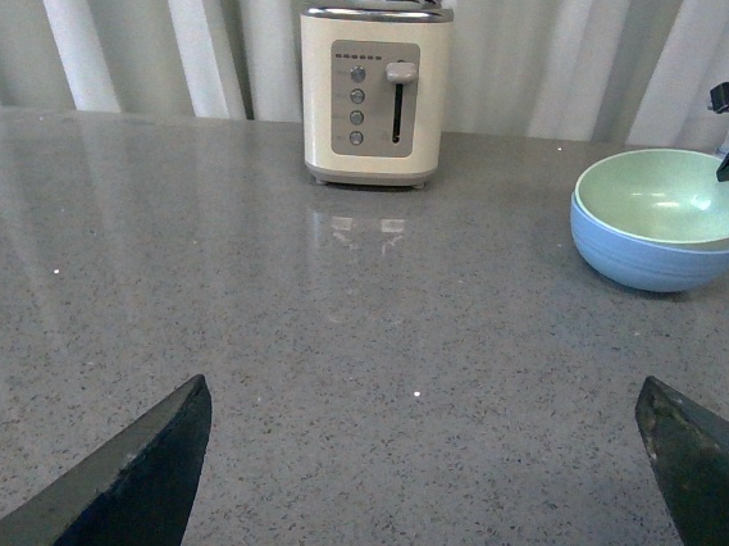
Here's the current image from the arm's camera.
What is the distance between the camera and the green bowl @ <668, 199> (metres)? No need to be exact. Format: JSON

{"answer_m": 0.45}

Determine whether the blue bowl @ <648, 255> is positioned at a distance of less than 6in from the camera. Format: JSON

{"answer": false}

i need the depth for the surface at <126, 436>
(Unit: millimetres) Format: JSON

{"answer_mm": 79}

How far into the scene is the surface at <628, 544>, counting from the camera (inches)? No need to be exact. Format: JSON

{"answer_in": 9}

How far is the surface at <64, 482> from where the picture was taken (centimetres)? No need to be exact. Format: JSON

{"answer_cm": 7}

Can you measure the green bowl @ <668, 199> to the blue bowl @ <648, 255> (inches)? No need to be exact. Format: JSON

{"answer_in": 5}

